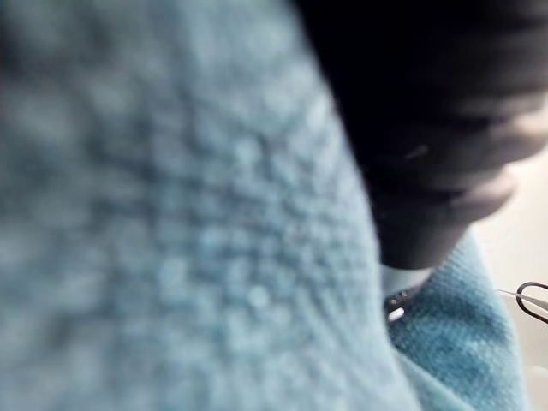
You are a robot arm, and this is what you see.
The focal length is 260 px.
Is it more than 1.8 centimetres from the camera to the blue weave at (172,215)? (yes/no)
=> yes
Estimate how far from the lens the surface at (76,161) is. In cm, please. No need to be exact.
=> That's 3 centimetres.
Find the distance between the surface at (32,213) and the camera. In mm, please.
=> I'd say 32 millimetres.
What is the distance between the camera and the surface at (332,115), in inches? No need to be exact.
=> 2 inches.
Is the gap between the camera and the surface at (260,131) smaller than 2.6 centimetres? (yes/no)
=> no
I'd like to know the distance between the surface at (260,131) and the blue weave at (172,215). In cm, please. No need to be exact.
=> 2 centimetres
